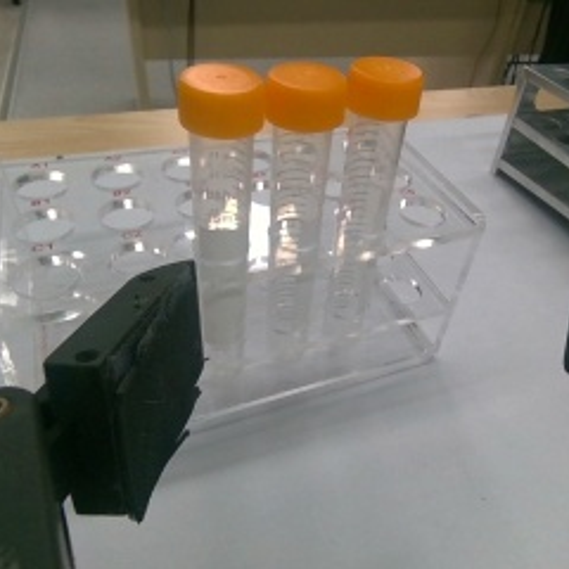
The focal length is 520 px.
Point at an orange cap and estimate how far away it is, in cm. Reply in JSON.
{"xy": [221, 100], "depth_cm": 11.7}
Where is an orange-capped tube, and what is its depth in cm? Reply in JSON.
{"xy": [304, 86], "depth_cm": 12.5}
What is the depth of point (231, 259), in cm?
15.2
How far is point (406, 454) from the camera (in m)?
0.189
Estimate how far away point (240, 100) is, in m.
0.119
